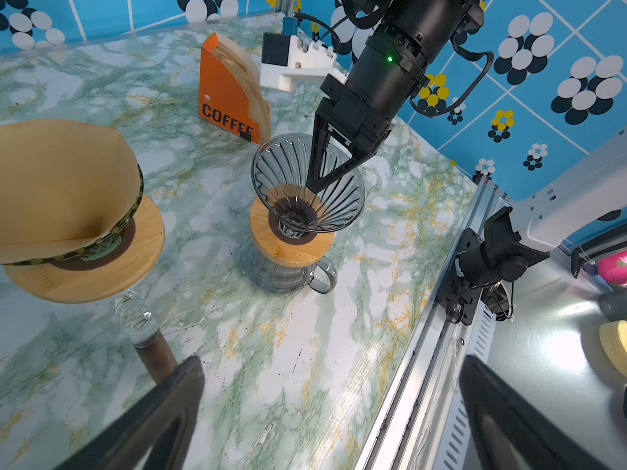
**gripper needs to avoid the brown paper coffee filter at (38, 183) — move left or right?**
right

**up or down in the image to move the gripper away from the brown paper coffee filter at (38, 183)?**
down

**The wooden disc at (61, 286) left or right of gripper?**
left

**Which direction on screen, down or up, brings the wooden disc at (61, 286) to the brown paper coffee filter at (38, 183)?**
up

